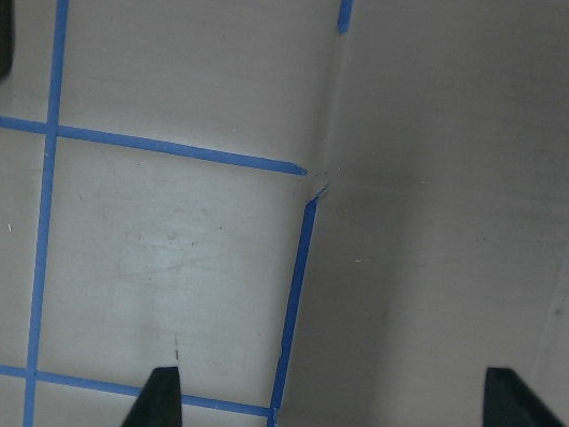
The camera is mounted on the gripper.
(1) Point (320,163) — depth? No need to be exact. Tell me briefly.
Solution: From the viewpoint of this photo, point (320,163) is 45 centimetres away.
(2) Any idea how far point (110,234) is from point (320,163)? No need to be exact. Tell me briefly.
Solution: Between point (110,234) and point (320,163), the distance is 20 centimetres.
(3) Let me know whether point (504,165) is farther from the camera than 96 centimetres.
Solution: no
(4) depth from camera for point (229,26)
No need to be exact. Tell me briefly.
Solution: Point (229,26) is at a depth of 42 centimetres.
